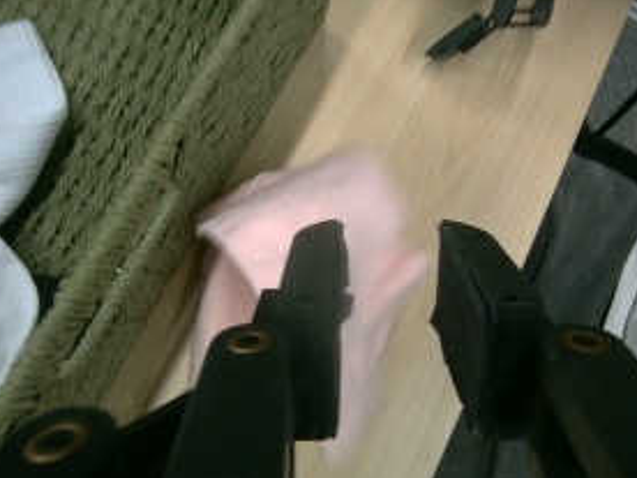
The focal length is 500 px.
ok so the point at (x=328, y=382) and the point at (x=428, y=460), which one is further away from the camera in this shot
point at (x=428, y=460)
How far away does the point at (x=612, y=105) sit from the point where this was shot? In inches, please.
44.3
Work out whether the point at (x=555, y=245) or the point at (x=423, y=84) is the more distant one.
point at (x=555, y=245)
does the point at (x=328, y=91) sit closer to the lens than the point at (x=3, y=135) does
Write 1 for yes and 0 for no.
0
